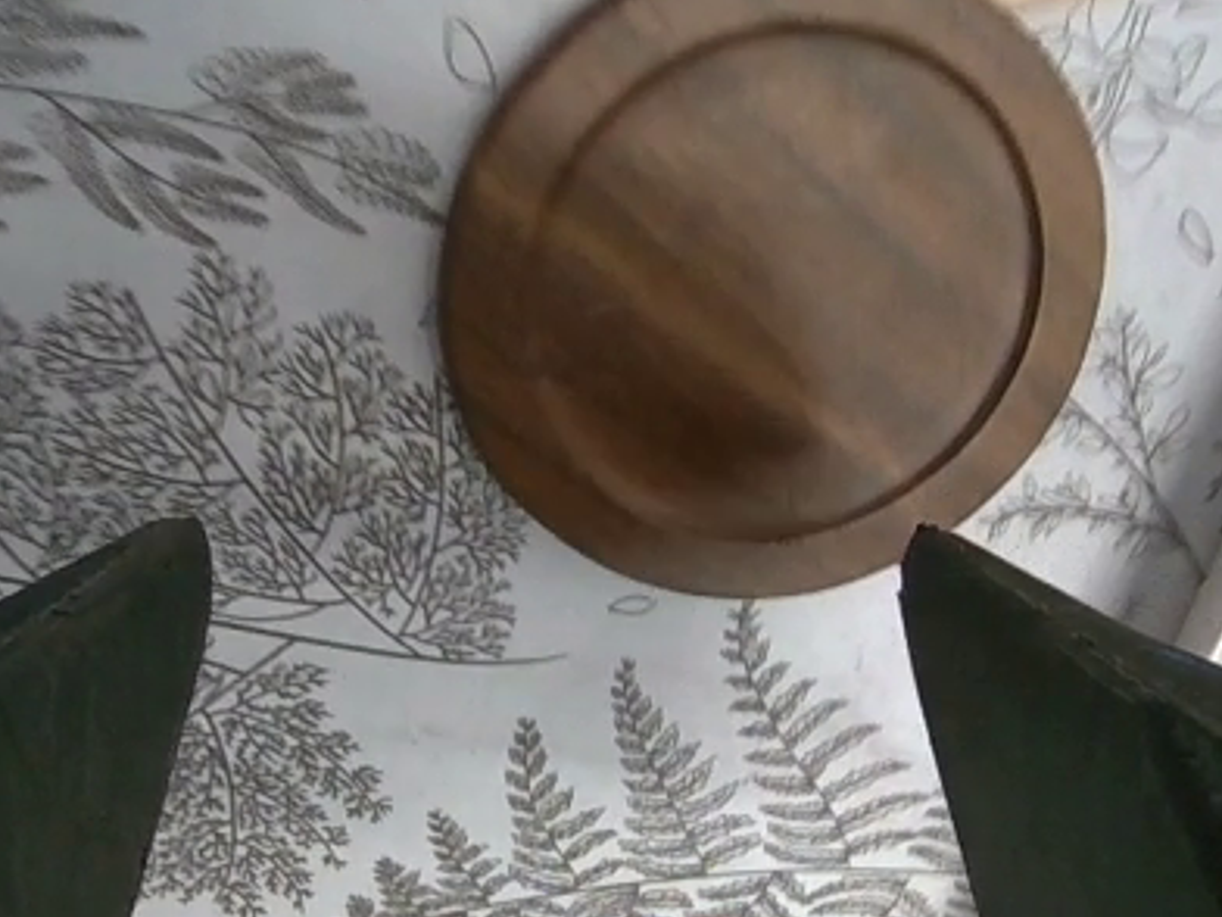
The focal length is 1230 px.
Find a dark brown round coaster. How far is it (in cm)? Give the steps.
Pixel: (774, 254)
Edges: (531, 508), (1014, 25)
Apparent size = √((1014 − 531)² + (508 − 25)²) = 683 px
Physical size ≈ 9.0 cm
Depth = focal length × physical size / apparent size = 1230 × 9.0 / 683 = 16.2 cm
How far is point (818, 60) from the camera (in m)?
0.153
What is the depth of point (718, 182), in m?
0.156
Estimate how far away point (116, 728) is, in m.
0.119
